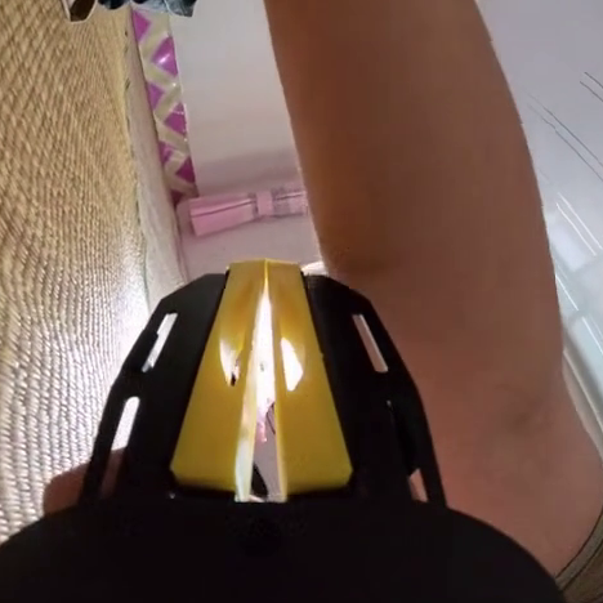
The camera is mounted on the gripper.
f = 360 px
> quick q: the spot at pixel (19,90) farther from cam than the spot at pixel (190,405)?
yes
> Which is nearer in depth, the spot at pixel (214,409) or the spot at pixel (168,111)?
the spot at pixel (214,409)
> For this image, determine the depth of the spot at pixel (239,142).
202 cm
> Is the spot at pixel (555,67) at less than 71 cm from the camera?
no
